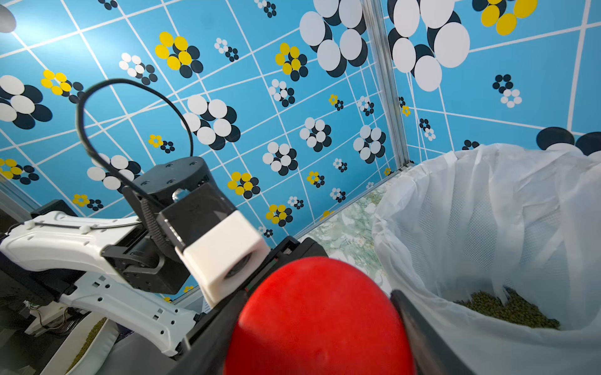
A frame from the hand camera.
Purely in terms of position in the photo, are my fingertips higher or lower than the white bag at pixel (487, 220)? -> lower
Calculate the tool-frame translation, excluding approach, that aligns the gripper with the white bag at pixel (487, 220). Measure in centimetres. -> right 26.9, down 10.6
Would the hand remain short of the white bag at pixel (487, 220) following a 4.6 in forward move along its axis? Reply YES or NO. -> YES
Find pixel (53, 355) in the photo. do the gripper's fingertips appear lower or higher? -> higher
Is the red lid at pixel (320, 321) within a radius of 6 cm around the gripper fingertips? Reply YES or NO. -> YES
